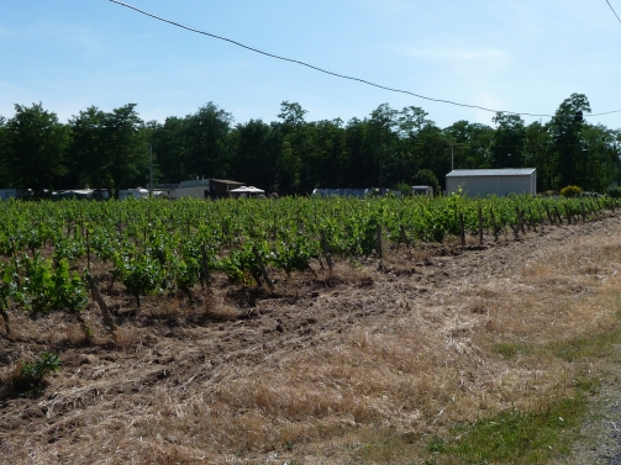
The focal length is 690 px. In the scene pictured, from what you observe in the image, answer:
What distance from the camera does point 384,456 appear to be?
204 inches

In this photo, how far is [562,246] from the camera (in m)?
21.4

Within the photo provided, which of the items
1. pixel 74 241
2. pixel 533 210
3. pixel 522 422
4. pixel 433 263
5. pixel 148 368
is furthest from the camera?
pixel 533 210

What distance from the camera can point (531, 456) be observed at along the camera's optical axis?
498 cm

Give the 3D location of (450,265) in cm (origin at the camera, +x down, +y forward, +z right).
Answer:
(84, 1737, 352)

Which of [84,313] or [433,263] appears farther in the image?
[433,263]

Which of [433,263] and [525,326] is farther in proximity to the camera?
[433,263]

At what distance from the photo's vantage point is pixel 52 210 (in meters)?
27.3

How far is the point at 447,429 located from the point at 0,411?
424cm

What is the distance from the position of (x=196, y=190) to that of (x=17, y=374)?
6463cm

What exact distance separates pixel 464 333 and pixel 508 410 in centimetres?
306

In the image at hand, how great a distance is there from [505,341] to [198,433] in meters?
4.40

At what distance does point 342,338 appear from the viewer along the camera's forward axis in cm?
904

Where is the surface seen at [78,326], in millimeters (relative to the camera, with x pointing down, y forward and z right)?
(1332, 9861, -3283)

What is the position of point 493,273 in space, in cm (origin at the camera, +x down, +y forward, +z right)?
(92, 1540, 409)

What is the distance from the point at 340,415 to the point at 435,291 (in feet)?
23.4

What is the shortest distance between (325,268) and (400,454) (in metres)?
10.2

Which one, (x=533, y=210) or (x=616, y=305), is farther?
(x=533, y=210)

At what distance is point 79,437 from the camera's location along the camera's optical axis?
5.88 meters

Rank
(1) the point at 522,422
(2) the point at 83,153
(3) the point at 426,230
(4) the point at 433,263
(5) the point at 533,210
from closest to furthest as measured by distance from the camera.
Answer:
1. (1) the point at 522,422
2. (4) the point at 433,263
3. (3) the point at 426,230
4. (5) the point at 533,210
5. (2) the point at 83,153

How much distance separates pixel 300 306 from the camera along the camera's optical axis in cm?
1197

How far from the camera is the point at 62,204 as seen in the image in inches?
1300

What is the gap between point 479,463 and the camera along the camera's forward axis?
492 cm
